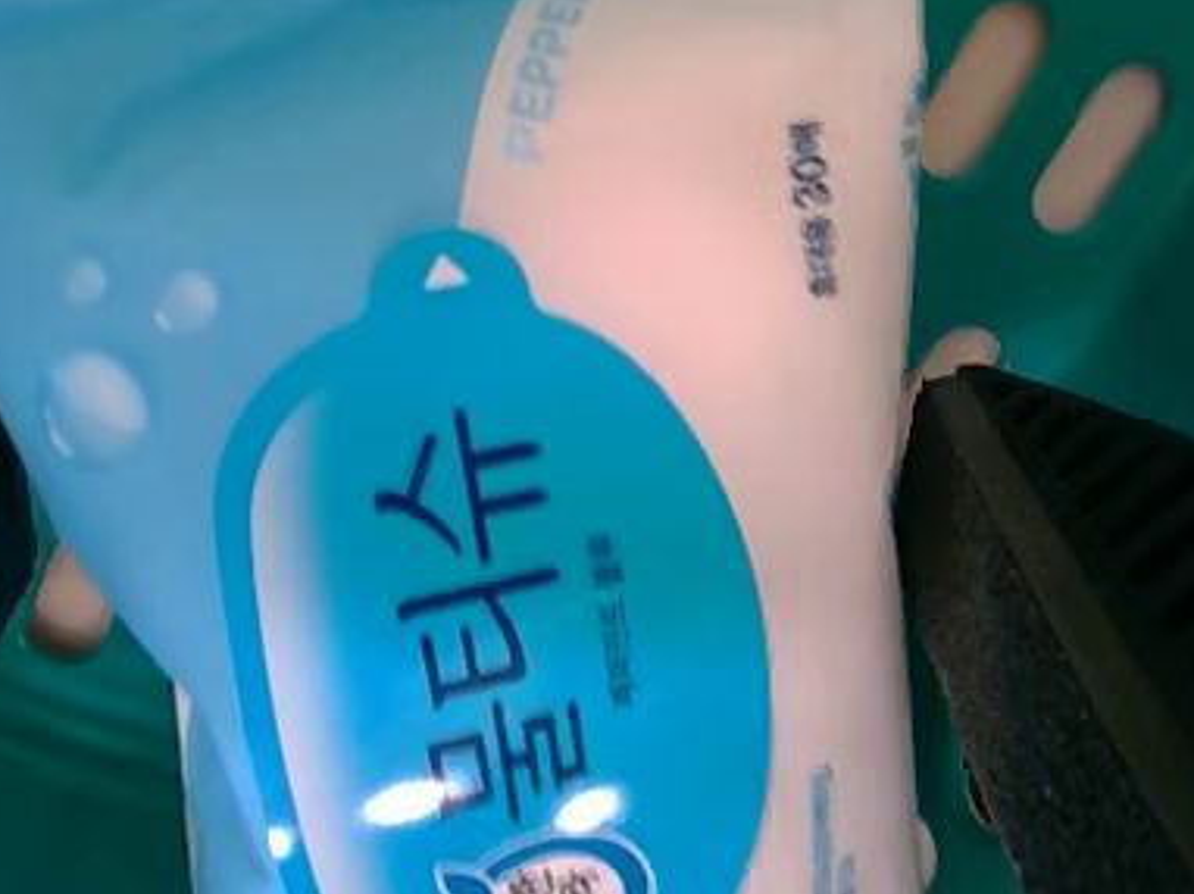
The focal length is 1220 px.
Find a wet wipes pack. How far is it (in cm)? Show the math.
Pixel: (407, 226)
Endpoints: (33, 469), (898, 383)
Size in the image = √((898 − 33)² + (469 − 383)²) = 869 px
Actual size ≈ 7.2 cm
Depth = focal length × actual size / size in the image = 1220 × 7.2 / 869 = 10.1 cm
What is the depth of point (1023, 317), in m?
0.157
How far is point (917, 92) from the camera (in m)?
0.102
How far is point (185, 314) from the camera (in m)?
0.093
